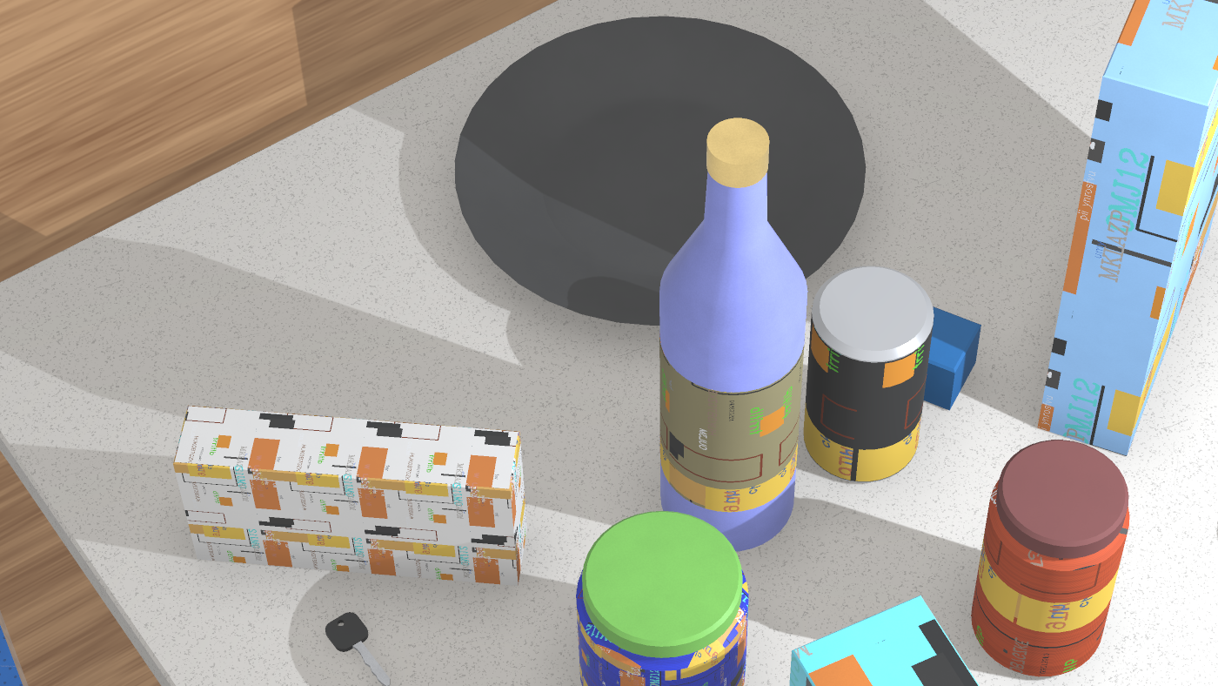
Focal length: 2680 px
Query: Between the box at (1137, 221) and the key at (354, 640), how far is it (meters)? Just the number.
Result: 0.48
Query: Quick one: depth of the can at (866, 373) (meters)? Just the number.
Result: 1.44
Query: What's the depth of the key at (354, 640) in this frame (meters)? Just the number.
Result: 1.47
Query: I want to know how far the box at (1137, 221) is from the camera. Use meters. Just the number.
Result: 1.38
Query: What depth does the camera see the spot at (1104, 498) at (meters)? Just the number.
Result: 1.36
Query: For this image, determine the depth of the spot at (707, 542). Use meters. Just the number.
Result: 1.39
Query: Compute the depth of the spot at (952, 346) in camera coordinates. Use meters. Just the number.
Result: 1.54
